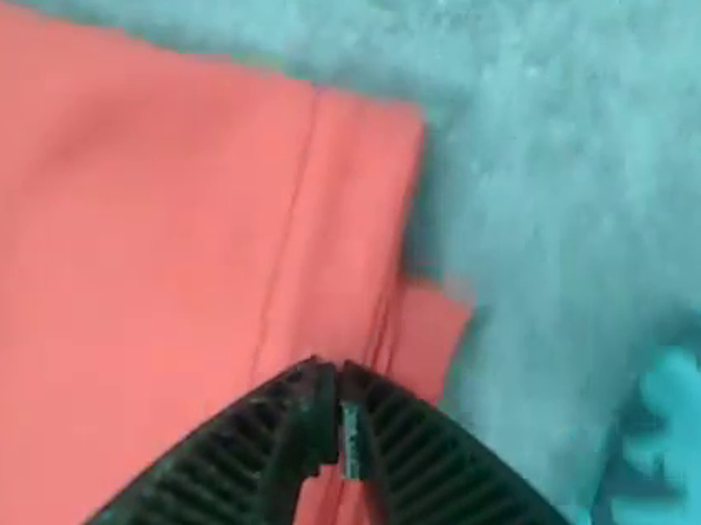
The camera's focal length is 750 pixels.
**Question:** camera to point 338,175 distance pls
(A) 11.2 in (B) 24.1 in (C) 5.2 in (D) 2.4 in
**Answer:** (C) 5.2 in

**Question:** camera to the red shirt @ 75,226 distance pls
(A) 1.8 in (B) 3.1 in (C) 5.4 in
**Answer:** (C) 5.4 in

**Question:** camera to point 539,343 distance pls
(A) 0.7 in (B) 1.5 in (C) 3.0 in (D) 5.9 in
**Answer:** (D) 5.9 in

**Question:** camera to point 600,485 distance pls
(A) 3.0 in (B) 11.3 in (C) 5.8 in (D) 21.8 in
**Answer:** (C) 5.8 in

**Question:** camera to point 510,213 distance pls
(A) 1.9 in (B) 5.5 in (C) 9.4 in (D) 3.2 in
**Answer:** (B) 5.5 in

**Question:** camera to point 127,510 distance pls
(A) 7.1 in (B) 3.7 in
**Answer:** (B) 3.7 in

